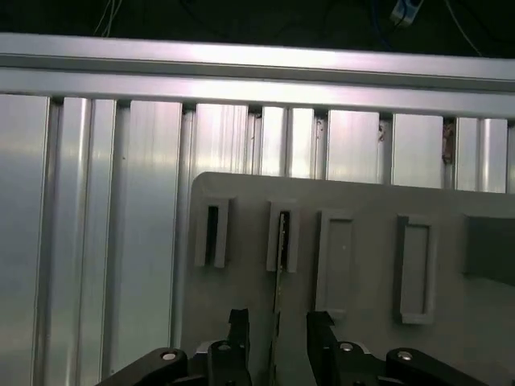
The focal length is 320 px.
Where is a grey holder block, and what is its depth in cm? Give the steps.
Pixel: (417, 235)
Opposite edges: (412, 323), (418, 216)
Apparent size = sqrt((418 - 412)**2 + (323 - 216)**2) = 107 px
Actual size ~ 5.8 cm
Distance from the camera = focal length * actual size / apparent size = 320 * 5.8 / 107 = 17.3 cm
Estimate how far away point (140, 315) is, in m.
0.188
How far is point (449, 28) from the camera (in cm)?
103.6
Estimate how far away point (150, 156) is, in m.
0.191
